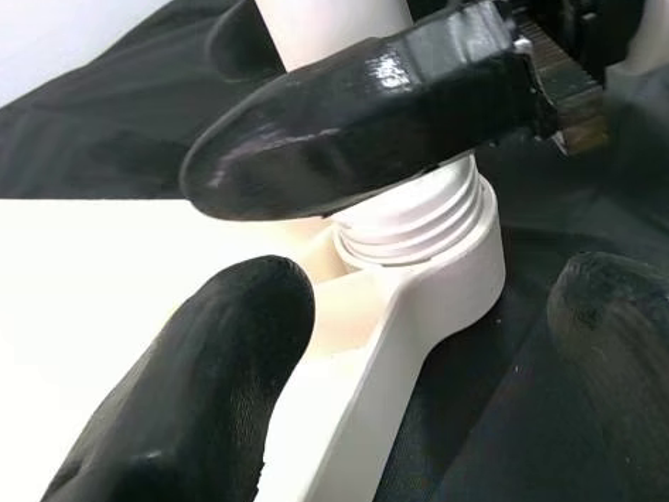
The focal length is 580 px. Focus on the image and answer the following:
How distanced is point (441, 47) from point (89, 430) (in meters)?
0.083

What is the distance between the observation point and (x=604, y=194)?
21.1 cm

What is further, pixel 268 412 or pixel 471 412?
pixel 471 412

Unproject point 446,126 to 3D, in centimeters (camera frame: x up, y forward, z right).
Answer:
(2.4, 10.8, 2.1)

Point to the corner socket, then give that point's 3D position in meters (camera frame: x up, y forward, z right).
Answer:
(450, 241), at (0.003, 0.175, 0.036)

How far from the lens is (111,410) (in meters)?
0.065

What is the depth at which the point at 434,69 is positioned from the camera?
0.103m

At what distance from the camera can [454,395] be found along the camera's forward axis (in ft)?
0.576

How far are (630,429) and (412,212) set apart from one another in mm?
105

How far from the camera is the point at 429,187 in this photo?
0.168m

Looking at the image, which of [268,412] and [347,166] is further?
[347,166]

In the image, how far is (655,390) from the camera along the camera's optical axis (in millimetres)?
65

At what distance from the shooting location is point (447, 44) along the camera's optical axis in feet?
0.342

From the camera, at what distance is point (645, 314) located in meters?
0.067

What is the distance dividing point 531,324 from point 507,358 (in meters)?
0.015

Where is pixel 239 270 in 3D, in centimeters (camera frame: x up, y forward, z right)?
(-0.3, 8.9, -1.4)

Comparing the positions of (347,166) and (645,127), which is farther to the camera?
(645,127)

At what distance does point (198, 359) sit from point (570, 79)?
0.269ft
